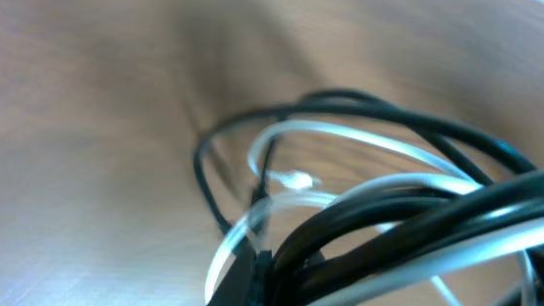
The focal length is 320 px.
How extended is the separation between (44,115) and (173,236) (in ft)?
0.406

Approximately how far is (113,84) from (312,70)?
177 mm

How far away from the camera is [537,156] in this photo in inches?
17.26

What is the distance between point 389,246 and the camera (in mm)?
67

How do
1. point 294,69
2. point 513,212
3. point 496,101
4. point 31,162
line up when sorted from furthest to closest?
point 496,101
point 294,69
point 31,162
point 513,212

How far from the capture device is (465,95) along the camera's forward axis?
397 millimetres

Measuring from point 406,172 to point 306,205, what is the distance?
127 mm

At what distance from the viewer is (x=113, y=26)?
24.9 cm

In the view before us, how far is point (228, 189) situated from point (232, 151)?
0.106 ft

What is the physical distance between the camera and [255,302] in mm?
71

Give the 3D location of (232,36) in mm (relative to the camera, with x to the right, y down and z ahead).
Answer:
(-35, -104, 286)

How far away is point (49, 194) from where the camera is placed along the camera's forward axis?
8.60 inches

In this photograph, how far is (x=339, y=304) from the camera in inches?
2.46

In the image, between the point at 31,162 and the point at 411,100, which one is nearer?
the point at 31,162

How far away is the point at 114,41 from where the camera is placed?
0.248 metres

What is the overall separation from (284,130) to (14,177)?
200 mm

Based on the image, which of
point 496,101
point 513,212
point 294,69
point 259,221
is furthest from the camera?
point 496,101

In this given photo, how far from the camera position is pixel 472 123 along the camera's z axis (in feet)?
1.294

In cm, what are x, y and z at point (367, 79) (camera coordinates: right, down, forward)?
(10.3, -7.9, 33.9)

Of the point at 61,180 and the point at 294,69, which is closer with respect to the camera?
the point at 61,180

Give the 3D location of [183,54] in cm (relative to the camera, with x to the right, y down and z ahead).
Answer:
(-7.4, -8.2, 26.7)

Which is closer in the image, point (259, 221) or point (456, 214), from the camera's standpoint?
point (456, 214)

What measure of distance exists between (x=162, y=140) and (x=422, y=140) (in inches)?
10.96
